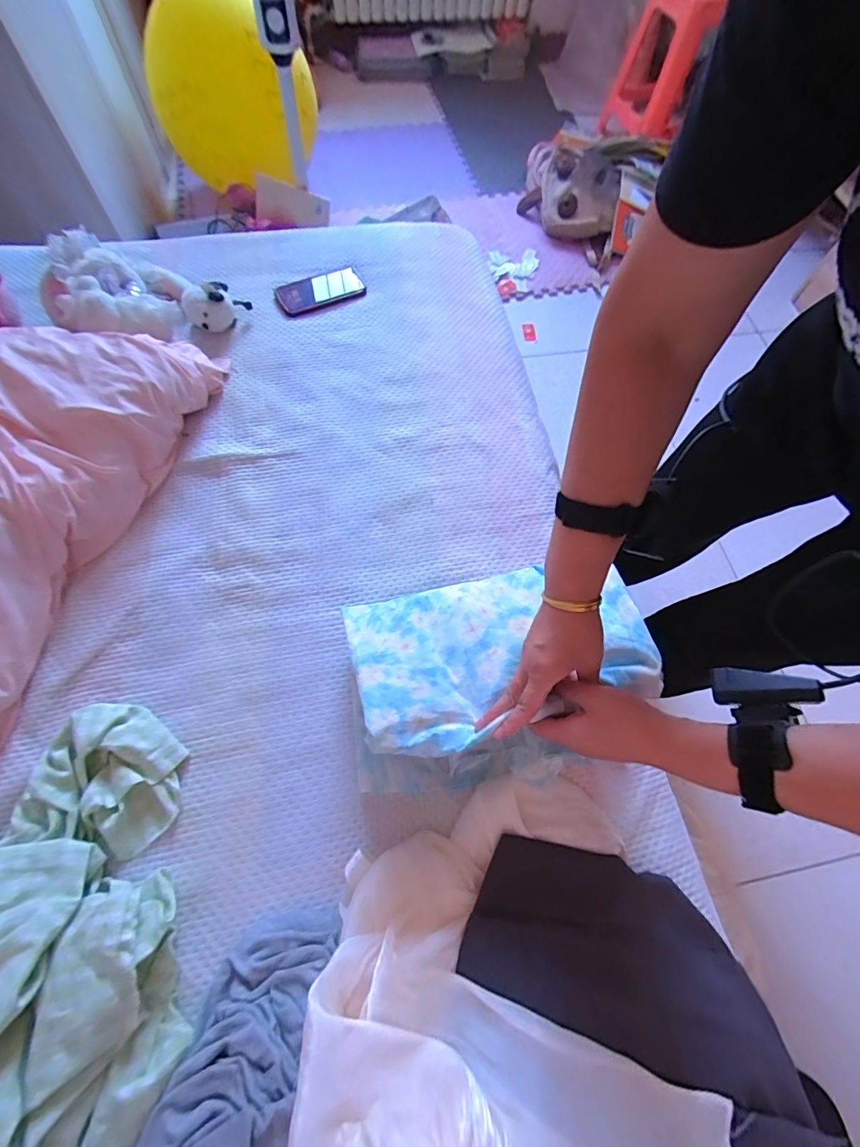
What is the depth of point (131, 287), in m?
0.718
